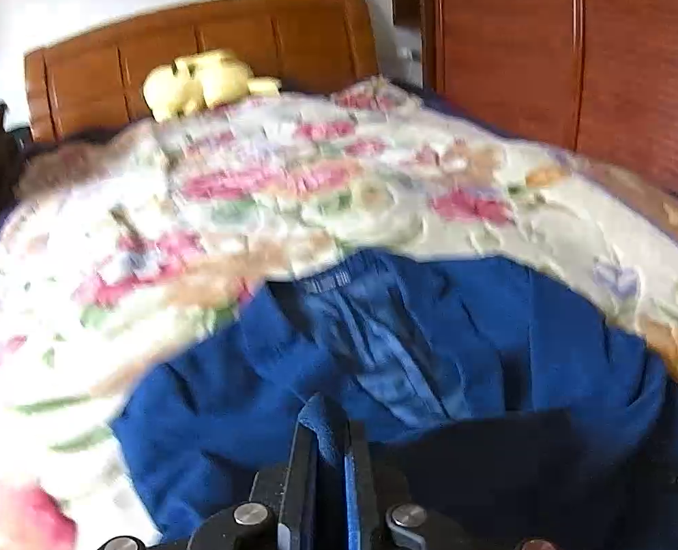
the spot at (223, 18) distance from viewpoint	137.8 cm
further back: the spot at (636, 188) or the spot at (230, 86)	the spot at (230, 86)
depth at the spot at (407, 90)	141.3 cm
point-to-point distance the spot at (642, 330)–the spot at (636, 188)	35.2 cm
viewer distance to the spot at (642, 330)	38.1 cm
